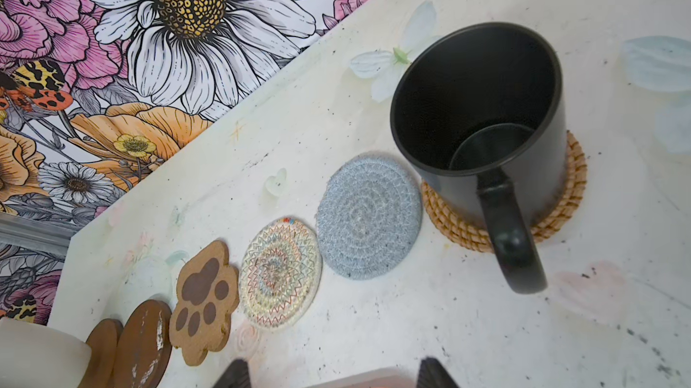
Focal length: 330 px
How far are you from the upright black mug at x=477, y=117? Measure from the fingertips. (Unit: millimetres)
198
